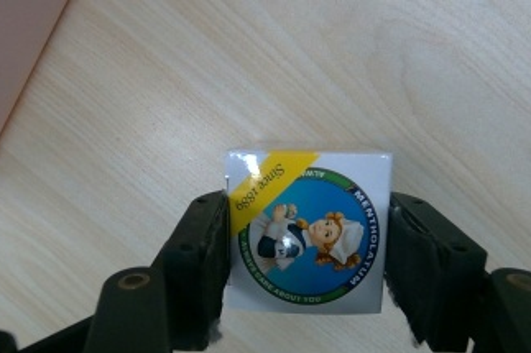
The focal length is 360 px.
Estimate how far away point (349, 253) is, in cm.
8.2
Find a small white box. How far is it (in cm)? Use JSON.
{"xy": [309, 196], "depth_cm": 8.0}
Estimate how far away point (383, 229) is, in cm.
8.2
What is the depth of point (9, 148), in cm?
17.0
